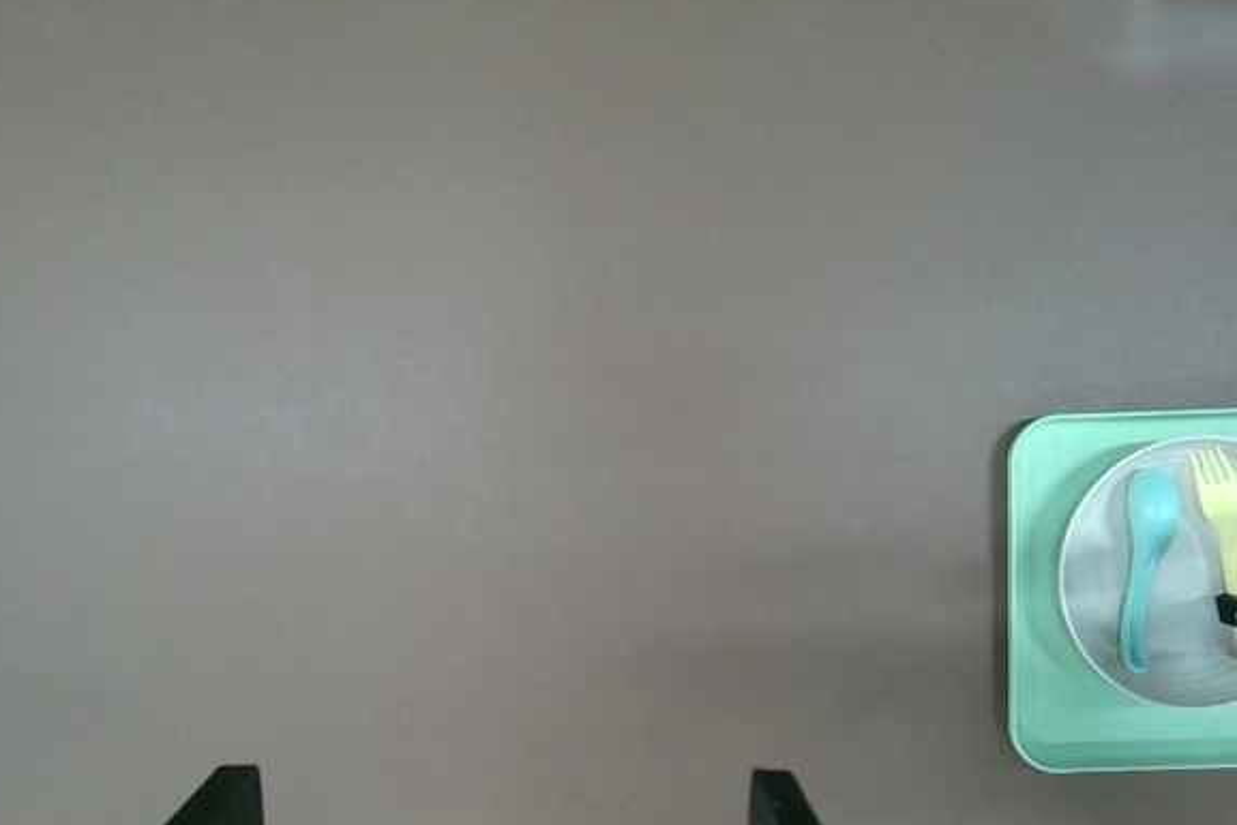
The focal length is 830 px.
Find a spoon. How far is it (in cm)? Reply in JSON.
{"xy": [1154, 491], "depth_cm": 60.5}
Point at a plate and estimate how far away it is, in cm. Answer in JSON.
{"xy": [1190, 671], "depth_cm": 61.7}
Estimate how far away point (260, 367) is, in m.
0.621
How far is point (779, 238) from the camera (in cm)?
61.2
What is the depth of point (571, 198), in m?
0.612
